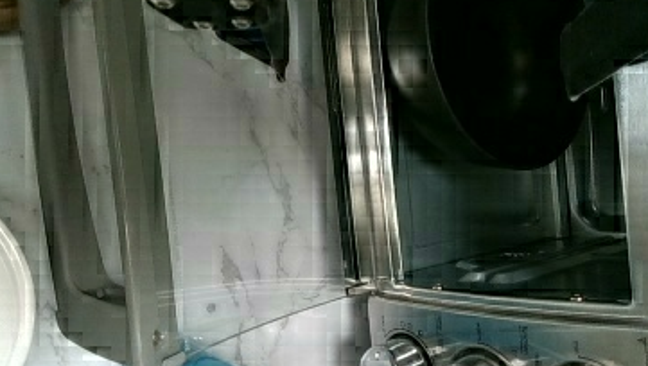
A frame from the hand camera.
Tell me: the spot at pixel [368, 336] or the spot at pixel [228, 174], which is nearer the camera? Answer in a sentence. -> In the comparison between the spot at pixel [368, 336] and the spot at pixel [228, 174], the closer to the camera is the spot at pixel [228, 174].
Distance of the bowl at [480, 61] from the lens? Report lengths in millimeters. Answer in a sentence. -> In this image, the depth of the bowl at [480, 61] is roughly 428 millimeters.
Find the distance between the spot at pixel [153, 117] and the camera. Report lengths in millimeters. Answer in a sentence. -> The camera's distance to the spot at pixel [153, 117] comes out to 242 millimeters.
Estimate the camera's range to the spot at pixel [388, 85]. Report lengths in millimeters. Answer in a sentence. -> Measured from the camera, the spot at pixel [388, 85] is 359 millimeters away.
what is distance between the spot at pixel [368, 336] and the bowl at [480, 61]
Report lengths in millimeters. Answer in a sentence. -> Measured in 3D, the distance from the spot at pixel [368, 336] to the bowl at [480, 61] is 223 millimeters.
